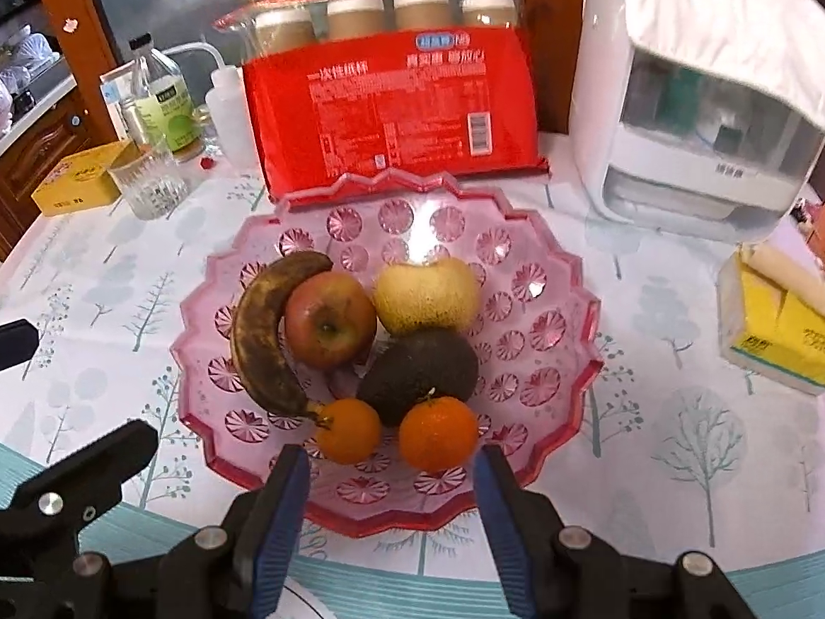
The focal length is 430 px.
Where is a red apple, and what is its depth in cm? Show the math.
Position in the image: (332, 319)
Endpoints: (286, 341), (369, 299)
Apparent span = √((369 - 286)² + (341 - 299)²) = 93 px
True span ≈ 6.2 cm
Distance = focal length × true span / apparent span = 430 × 6.2 / 93 = 28.7 cm
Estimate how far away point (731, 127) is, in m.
0.260
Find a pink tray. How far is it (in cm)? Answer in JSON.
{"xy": [532, 332], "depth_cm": 28.5}
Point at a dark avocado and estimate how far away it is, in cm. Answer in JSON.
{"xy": [434, 357], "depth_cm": 25.7}
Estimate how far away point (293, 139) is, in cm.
37.0
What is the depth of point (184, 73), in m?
0.451
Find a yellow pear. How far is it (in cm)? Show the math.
Position in the image: (438, 293)
Endpoints: (373, 299), (479, 293)
Apparent span = √((479 - 373)² + (299 - 293)²) = 106 px
True span ≈ 7.1 cm
Distance = focal length × true span / apparent span = 430 × 7.1 / 106 = 28.8 cm
